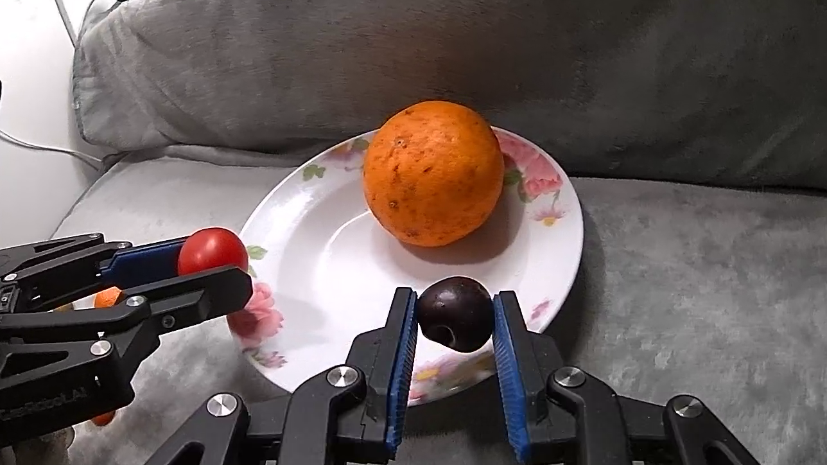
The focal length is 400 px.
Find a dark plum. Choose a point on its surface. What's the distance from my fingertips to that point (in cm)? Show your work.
Where the fingertips would meet: at (453, 310), depth ≈ 12.9 cm
Dark plum: at (452, 313), depth ≈ 11.2 cm
Forward = object depth − fingertip depth = 11.2 − 12.9 = -1.7 cm
Right of the fingertips ≈ 0.0 cm
Down from the fingertips ≈ -0.4 cm
Distance = √(forward² + right² + down²) = √((-1.7)² + 0.0² + (-0.4)²) = 1.7 cm
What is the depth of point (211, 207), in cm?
28.4
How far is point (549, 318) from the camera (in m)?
0.133
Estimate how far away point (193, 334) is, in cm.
19.2
